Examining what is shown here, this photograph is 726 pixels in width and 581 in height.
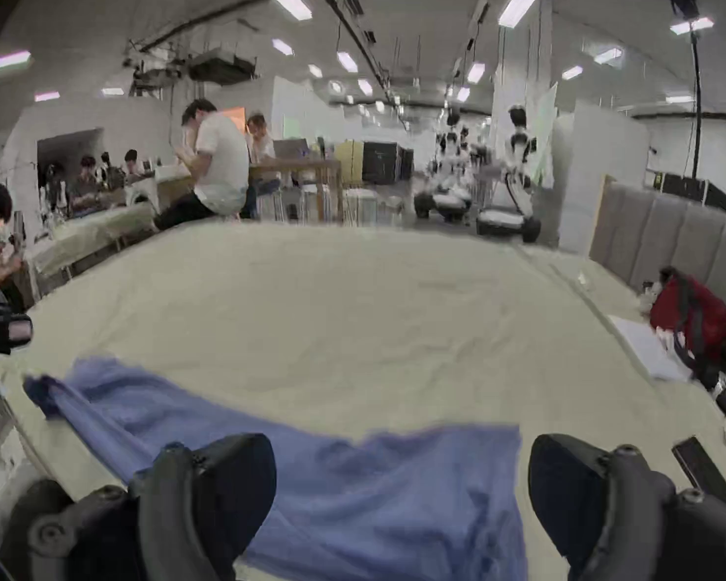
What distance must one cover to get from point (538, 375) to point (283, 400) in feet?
1.193

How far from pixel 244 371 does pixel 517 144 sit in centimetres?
300.2

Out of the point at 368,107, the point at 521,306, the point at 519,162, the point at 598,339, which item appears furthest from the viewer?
the point at 368,107

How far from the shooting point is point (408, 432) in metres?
0.283

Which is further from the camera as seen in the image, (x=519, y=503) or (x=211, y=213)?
(x=211, y=213)

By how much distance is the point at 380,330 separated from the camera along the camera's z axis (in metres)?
0.466

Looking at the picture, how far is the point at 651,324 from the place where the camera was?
44.3 centimetres

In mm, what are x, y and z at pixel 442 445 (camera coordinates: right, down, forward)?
(80, 165, 259)

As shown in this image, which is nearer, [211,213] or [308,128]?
[211,213]

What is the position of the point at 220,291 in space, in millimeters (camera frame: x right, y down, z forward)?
(-324, -2, 592)

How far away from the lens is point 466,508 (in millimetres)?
191

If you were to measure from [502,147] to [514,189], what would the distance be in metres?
0.473

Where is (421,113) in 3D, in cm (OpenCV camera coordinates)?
(147.1, -505.3, 685.4)

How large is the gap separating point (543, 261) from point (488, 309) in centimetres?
50.0

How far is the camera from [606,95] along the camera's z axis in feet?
14.565

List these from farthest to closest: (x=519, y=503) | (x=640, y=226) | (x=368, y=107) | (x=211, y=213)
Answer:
(x=368, y=107) > (x=211, y=213) > (x=640, y=226) > (x=519, y=503)

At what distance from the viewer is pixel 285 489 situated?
215 millimetres

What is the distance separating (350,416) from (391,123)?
331.82 inches

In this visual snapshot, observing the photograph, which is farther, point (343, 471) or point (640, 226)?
point (640, 226)

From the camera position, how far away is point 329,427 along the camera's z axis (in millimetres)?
290

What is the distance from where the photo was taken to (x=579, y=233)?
2437 mm

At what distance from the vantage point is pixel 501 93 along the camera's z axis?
426.5cm
